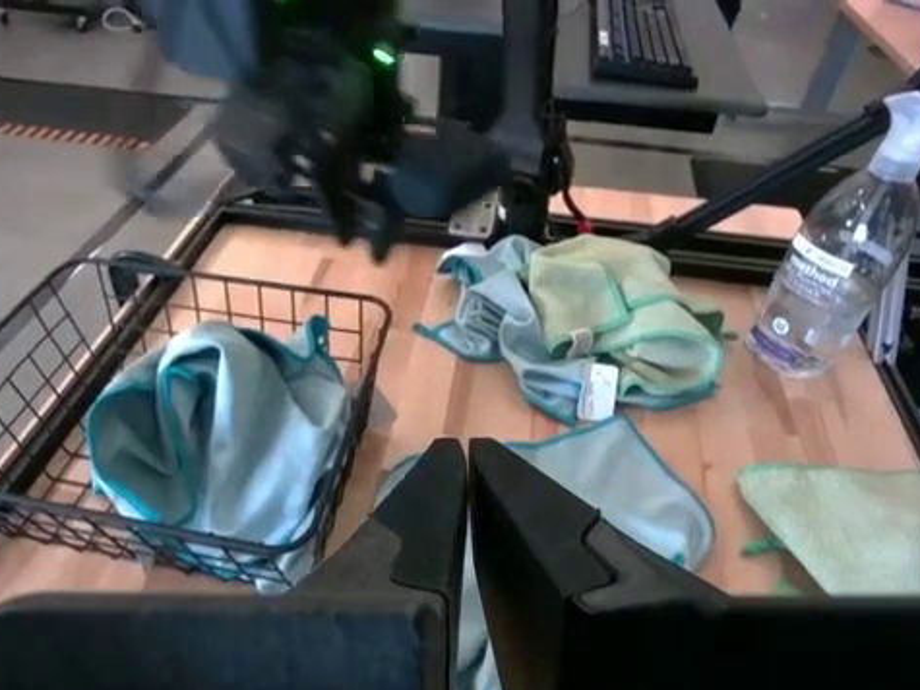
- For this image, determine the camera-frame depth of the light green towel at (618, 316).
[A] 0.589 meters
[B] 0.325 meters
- [A] 0.589 meters
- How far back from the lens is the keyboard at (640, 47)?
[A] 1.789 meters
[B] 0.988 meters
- [B] 0.988 meters
